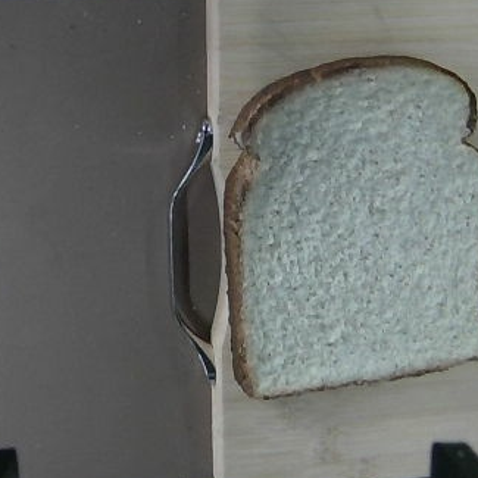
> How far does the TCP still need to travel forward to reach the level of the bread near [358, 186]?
Roughly 112 millimetres ahead of the tips.
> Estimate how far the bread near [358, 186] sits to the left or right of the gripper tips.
Maybe 61 millimetres right.
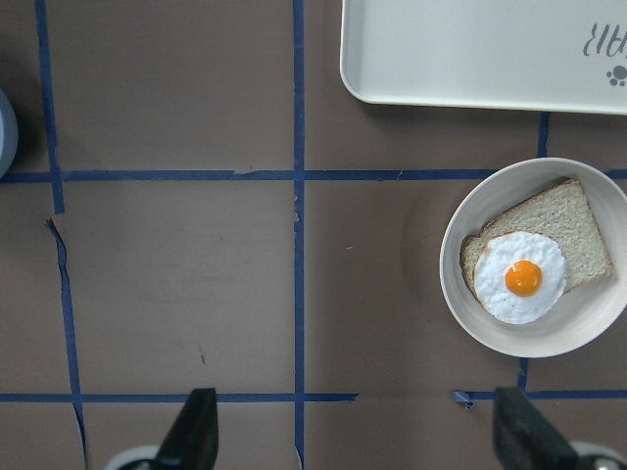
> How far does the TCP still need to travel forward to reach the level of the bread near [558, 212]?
Roughly 290 millimetres ahead of the tips.
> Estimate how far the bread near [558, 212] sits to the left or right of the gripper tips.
Maybe 221 millimetres right.
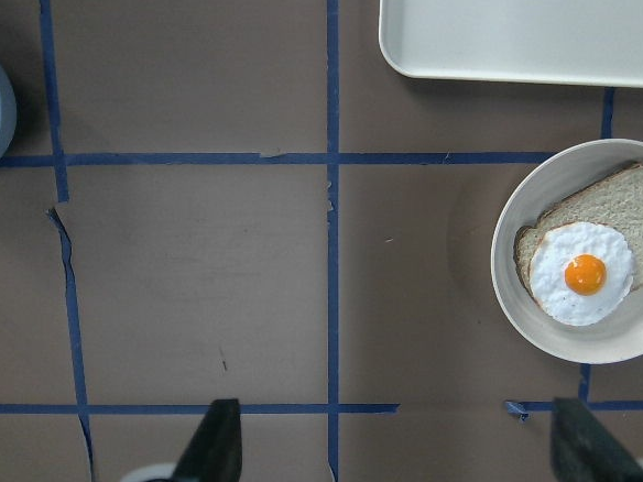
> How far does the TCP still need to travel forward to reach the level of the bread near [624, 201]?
Roughly 290 millimetres ahead of the tips.
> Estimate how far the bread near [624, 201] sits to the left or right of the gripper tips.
Maybe 221 millimetres right.
